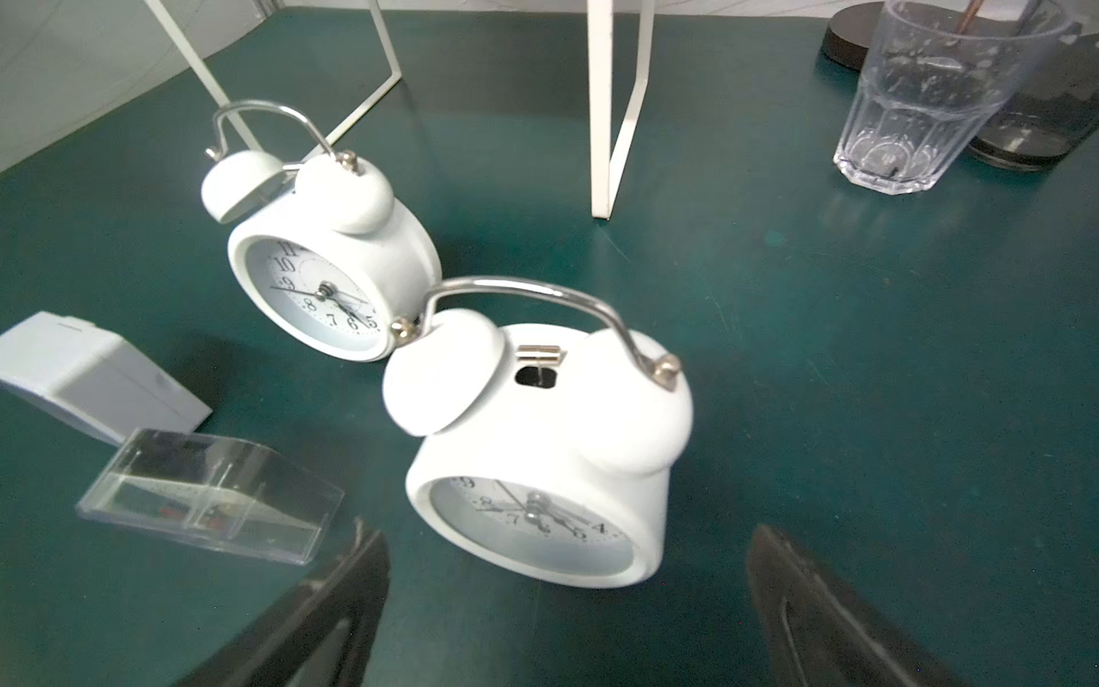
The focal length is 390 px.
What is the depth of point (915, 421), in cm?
18.4
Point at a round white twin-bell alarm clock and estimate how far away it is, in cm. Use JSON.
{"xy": [551, 413], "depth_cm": 10.2}
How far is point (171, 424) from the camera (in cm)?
19.7
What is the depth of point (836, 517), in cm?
16.3
